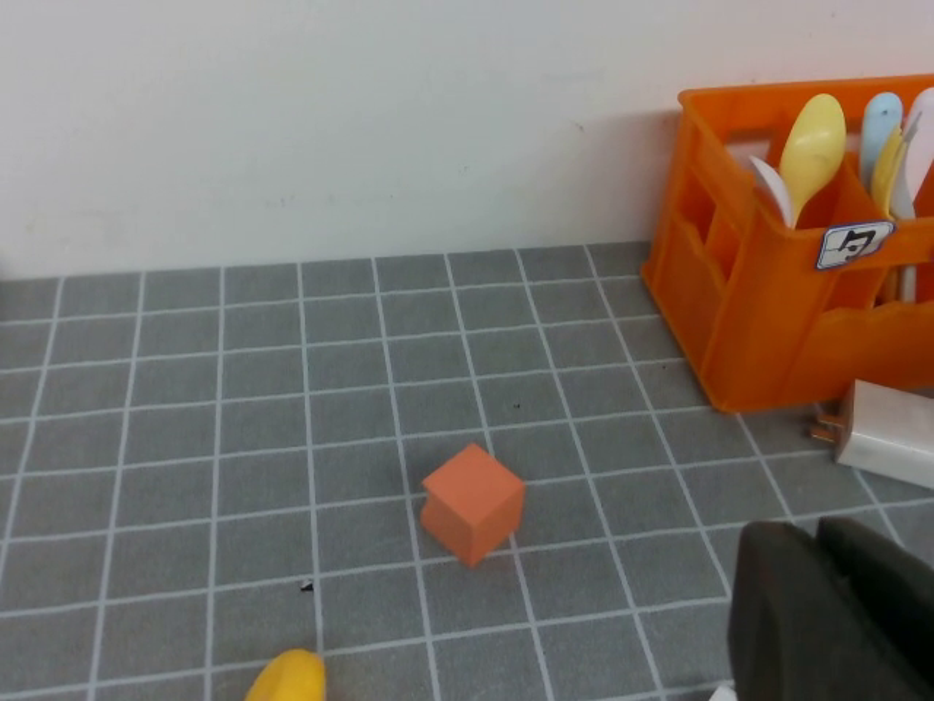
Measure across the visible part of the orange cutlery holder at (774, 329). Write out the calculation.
True size ≈ 18.9 cm
Edges: (788, 83), (788, 403)
Size in the image = 403 - 83 = 320 px
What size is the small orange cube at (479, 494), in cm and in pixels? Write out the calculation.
True size ≈ 5.0 cm
Edges: (437, 537), (505, 469)
Size in the image = √((505 - 437)² + (537 - 469)²) = 96 px
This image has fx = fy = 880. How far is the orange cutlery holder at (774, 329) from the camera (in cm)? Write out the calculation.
Distance = focal length × true size / size in the image = 880 × 18.9 / 320 = 52.0 cm
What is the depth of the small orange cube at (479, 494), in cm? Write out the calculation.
Distance = focal length × true size / size in the image = 880 × 5.0 / 96 = 45.8 cm
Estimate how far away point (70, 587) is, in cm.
42.5
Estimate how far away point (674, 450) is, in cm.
50.1
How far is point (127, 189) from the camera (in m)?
0.551
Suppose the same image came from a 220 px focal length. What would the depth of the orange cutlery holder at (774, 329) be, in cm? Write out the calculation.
Distance = focal length × true size / size in the image = 220 × 18.9 / 320 = 13.0 cm
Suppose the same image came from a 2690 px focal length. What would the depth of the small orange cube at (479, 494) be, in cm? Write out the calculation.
Distance = focal length × true size / size in the image = 2690 × 5.0 / 96 = 140.1 cm
